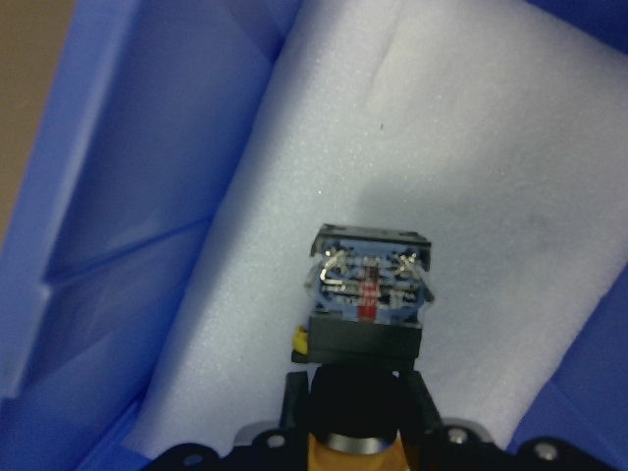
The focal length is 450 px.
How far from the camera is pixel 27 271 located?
9.7 centimetres

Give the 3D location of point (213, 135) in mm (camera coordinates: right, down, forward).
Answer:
(-36, -35, 158)

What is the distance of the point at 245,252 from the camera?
203 mm

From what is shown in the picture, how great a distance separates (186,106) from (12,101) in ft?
0.513

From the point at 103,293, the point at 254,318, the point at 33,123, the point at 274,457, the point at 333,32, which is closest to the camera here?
the point at 274,457

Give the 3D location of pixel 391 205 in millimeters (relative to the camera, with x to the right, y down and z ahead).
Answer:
(32, -14, 196)

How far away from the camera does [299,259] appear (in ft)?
0.662

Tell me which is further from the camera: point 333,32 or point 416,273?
point 333,32

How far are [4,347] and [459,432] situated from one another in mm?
109

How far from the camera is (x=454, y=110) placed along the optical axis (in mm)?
189

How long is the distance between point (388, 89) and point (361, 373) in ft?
0.376

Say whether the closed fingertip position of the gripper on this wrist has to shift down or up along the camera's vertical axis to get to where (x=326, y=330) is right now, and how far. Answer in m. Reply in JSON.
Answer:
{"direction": "up", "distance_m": 0.029}

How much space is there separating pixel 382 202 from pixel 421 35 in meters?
0.069

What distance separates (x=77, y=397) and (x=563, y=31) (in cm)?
22.6

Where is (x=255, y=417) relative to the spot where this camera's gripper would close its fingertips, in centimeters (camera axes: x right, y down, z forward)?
(-4.2, 2.8, 5.7)

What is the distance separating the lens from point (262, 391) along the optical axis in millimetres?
214

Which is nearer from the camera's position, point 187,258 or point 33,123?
point 187,258

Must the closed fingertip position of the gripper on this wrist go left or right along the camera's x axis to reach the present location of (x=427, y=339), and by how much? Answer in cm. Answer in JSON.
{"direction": "right", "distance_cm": 3.8}

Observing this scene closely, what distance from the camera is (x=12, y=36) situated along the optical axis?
8.73 inches

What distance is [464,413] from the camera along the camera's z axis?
21.1cm

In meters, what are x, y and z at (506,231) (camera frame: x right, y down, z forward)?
(0.082, -0.003, 0.196)

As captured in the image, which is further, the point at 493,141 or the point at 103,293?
the point at 493,141

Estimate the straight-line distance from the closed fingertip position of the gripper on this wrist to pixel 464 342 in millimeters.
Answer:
71

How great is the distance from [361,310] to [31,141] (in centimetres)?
19.6

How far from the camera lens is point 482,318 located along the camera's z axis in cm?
20.2

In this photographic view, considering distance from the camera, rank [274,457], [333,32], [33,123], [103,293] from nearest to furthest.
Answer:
[274,457]
[103,293]
[333,32]
[33,123]

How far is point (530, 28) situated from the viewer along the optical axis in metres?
0.182
